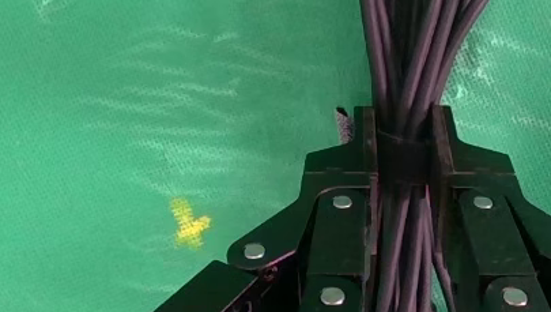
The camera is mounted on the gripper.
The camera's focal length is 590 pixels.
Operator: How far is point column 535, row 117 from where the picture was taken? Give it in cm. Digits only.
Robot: 17.5
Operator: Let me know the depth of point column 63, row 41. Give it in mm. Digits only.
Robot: 182
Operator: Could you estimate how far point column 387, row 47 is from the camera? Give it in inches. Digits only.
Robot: 6.0
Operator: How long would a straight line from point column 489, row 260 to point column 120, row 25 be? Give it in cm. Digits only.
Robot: 12.8
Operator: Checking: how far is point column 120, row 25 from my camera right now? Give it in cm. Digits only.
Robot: 17.9
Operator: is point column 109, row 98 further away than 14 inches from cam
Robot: Nope.
